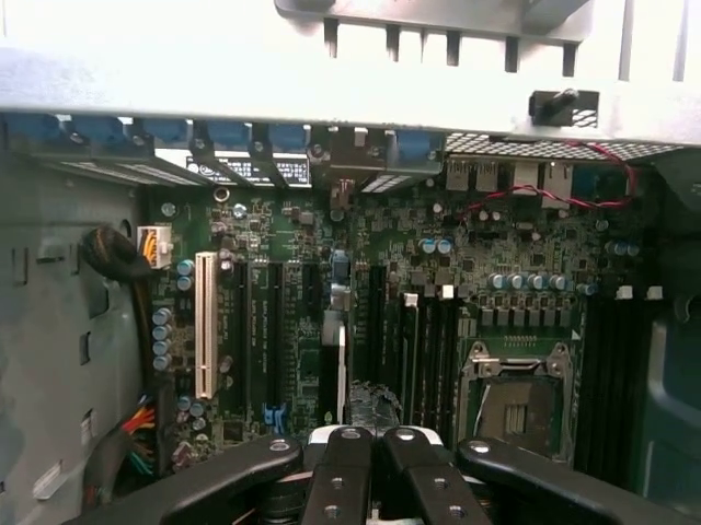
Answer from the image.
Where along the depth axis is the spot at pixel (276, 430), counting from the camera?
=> 25.9 cm.
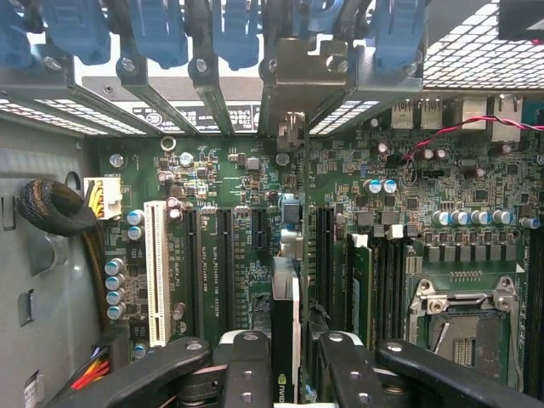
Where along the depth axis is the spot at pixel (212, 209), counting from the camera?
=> 20.8 cm.
